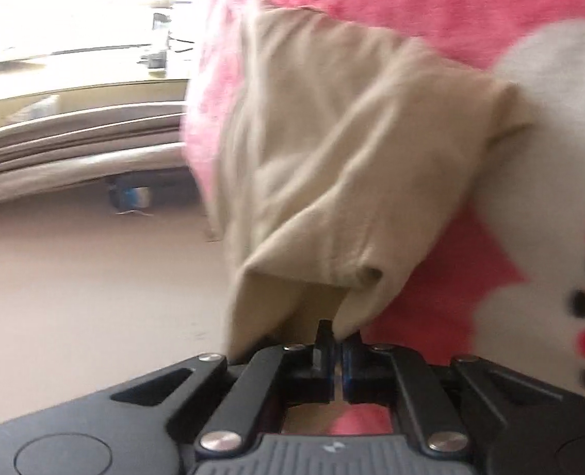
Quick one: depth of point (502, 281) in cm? 13.8 cm
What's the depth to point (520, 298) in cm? 13.0 cm
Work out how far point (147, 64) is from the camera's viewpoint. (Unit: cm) 193.3 cm
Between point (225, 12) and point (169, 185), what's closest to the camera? point (225, 12)
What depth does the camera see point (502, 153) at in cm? 12.7 cm
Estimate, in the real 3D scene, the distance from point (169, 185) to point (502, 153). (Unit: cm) 157.9 cm
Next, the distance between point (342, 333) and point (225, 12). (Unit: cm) 55.1 cm
